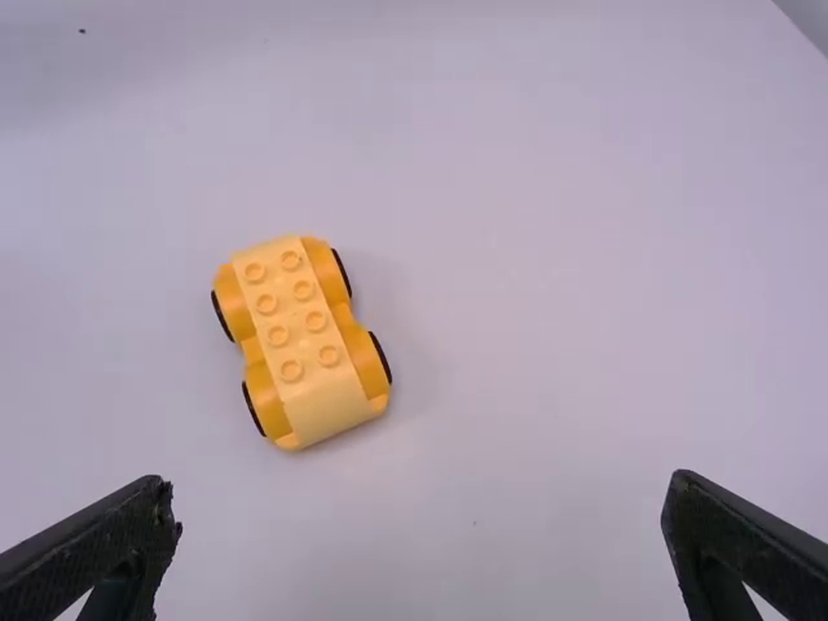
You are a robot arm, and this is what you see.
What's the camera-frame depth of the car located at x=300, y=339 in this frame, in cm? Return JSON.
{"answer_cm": 20.5}
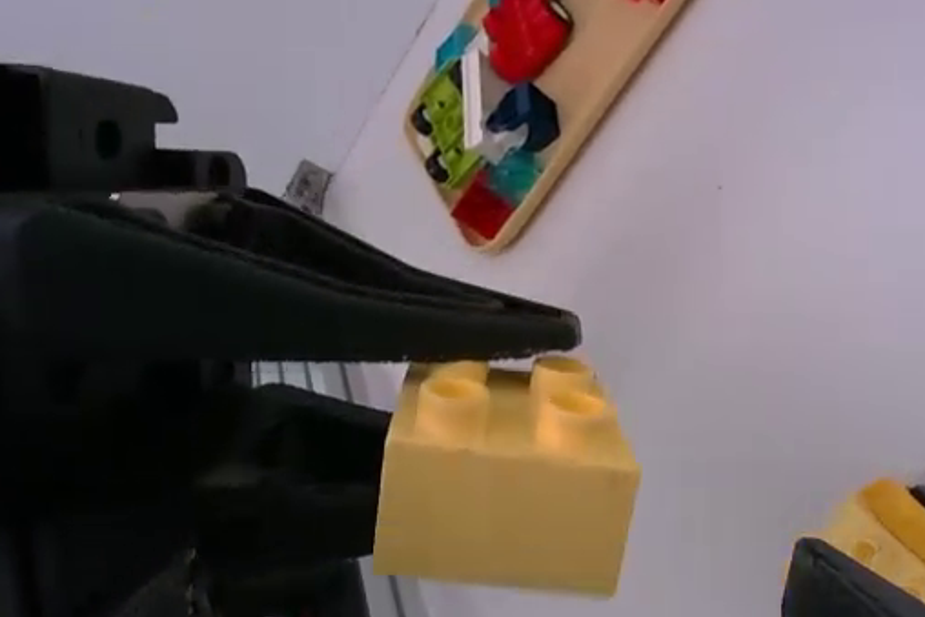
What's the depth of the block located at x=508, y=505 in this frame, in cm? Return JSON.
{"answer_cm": 9.2}
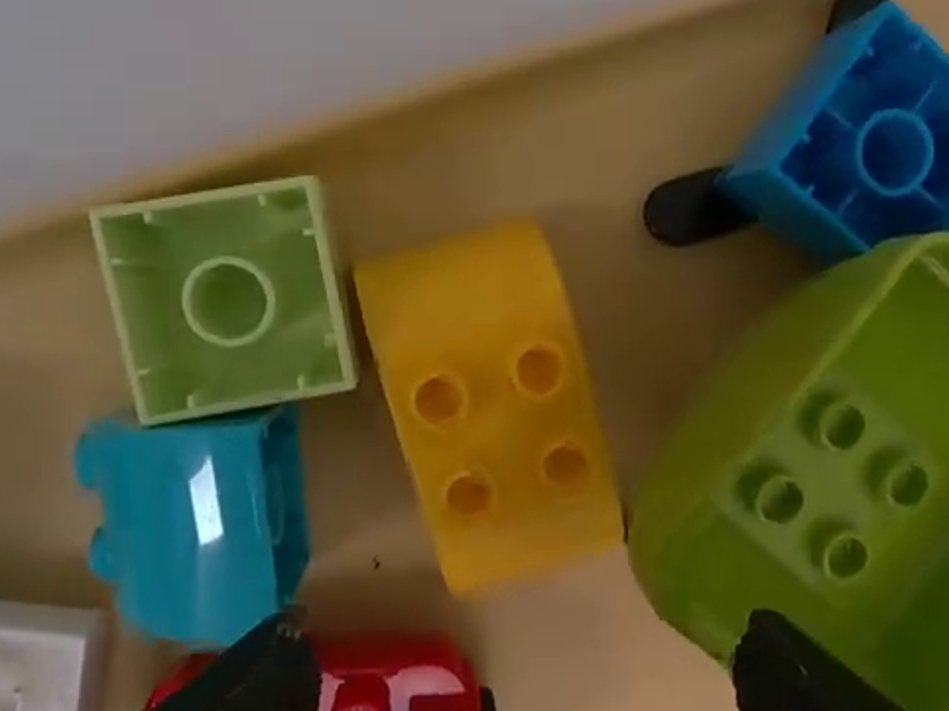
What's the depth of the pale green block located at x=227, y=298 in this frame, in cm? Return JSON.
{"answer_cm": 11.9}
